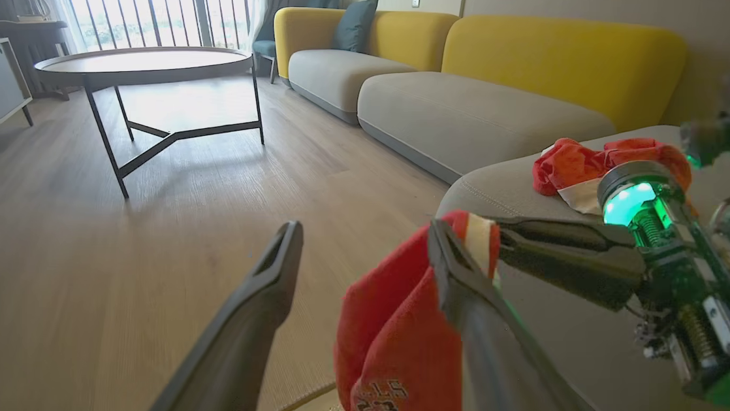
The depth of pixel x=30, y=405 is 609 mm.
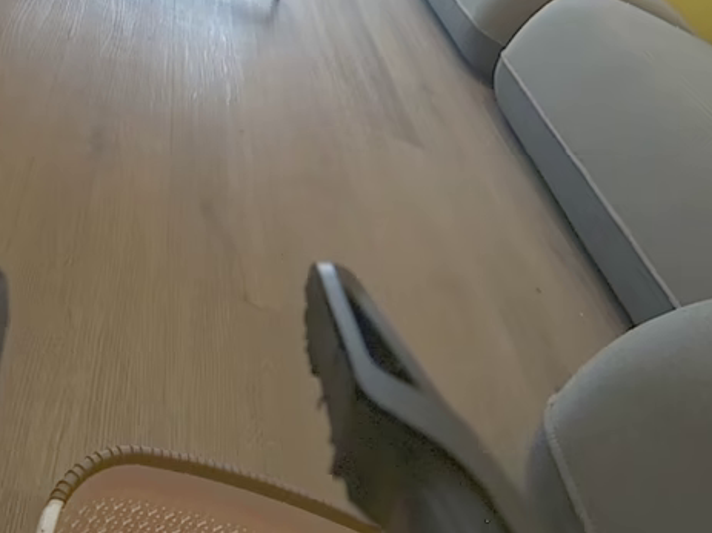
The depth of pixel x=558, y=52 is 1705 mm.
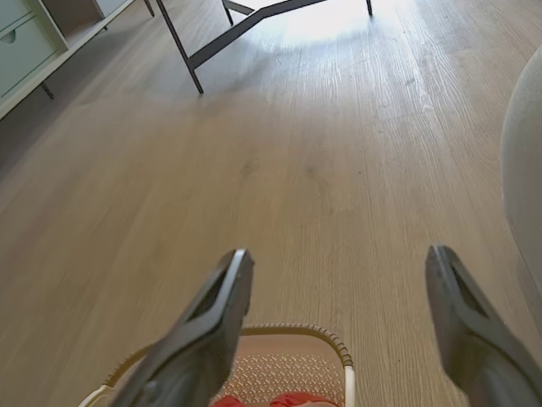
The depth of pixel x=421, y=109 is 1005 mm.
